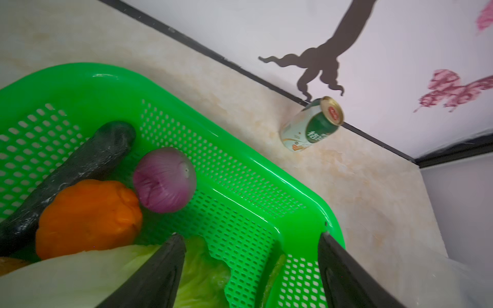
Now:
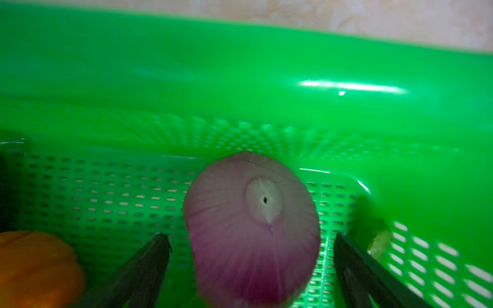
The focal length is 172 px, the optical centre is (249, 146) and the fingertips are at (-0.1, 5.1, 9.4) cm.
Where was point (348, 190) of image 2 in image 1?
[272, 236]
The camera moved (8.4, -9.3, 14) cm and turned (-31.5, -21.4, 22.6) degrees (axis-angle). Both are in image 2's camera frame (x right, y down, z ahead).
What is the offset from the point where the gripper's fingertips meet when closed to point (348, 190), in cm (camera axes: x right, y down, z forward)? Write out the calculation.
Same point in image 1: (272, 236)
Lens distortion: small, but non-square pixels can throw off triangulation
Estimated depth ≈ 13.3 cm
Right of the camera ≈ 7.6 cm
Down from the camera ≈ 3.2 cm
Offset = (right, down, depth) − fingertips = (7.6, 3.2, 13.3) − (-0.1, 5.1, 9.4) = (7.7, -1.9, 3.9) cm
If I closed now, would that point be between the fingertips? no
